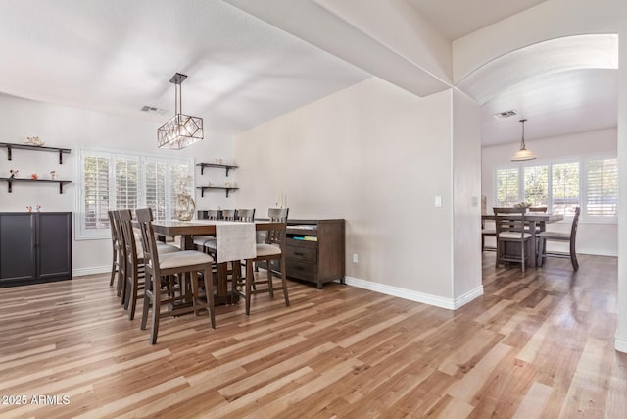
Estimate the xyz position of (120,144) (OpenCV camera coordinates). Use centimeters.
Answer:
(-337, -113, 515)

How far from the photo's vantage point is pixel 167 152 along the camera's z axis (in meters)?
5.60

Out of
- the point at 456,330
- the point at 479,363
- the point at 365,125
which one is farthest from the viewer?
the point at 365,125

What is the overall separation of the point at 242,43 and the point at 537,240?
5667 mm

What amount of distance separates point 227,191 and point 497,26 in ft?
17.5

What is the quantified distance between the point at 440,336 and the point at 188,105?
4.54m

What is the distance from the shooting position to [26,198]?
441cm

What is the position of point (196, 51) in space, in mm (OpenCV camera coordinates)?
(-1193, -1608, 3016)

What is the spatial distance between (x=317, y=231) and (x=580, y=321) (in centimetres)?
271

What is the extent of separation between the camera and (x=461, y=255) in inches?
126

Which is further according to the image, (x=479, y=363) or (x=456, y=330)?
(x=456, y=330)

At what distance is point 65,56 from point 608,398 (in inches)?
203

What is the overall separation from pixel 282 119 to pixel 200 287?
316cm

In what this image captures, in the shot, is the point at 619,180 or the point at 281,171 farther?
the point at 281,171

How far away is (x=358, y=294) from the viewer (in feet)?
11.7

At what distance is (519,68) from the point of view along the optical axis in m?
2.90

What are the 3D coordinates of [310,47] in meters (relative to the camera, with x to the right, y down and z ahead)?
(-0.03, -1.61, 2.95)

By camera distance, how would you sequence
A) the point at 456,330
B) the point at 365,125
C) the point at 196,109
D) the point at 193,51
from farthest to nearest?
the point at 196,109
the point at 365,125
the point at 193,51
the point at 456,330

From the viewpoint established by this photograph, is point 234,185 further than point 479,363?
Yes

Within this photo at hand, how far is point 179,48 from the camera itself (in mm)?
2947

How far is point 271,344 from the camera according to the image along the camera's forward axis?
2238 mm

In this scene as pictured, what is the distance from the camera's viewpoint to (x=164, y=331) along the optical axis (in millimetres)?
2496

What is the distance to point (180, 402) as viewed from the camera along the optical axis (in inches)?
61.9
